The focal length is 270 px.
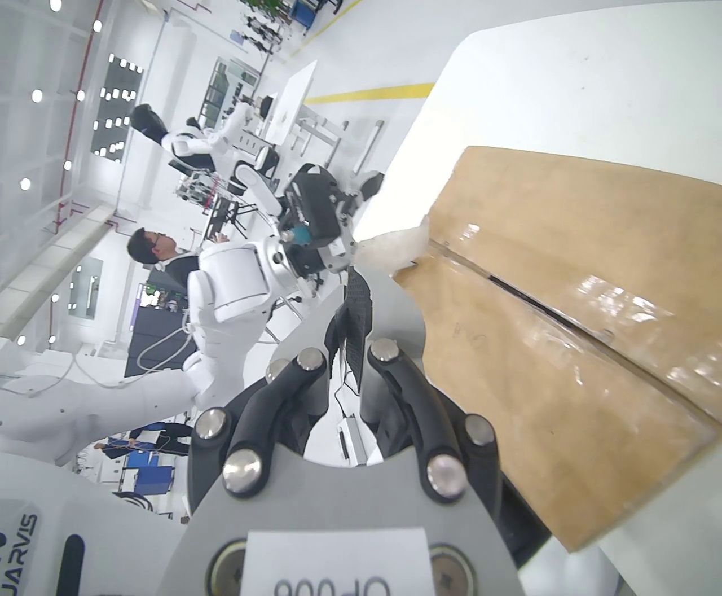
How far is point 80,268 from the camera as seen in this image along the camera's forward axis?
5.250m

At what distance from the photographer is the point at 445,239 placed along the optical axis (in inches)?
12.02

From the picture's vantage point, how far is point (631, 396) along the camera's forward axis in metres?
0.150

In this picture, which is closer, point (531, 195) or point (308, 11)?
point (531, 195)

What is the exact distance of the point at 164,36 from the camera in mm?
4899

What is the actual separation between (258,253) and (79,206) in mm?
7914

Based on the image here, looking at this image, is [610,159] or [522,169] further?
[610,159]

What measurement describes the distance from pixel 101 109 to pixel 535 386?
315.70 inches

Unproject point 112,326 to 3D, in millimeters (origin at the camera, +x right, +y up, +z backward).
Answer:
(-5090, -774, -5713)

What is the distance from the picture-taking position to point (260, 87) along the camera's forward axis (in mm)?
5728

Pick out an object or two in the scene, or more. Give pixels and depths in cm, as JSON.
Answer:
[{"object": "whitish crumpled wad", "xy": [394, 248], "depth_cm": 33.9}]

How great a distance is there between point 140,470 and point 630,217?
598.0cm

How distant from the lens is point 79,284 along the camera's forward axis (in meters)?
5.274

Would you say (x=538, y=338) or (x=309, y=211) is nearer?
(x=538, y=338)

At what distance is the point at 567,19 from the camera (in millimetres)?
388

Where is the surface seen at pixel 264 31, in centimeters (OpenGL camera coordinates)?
(-172.1, 533.6, -525.6)

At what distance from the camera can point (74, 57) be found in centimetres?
419.0

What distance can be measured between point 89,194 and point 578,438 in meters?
8.247
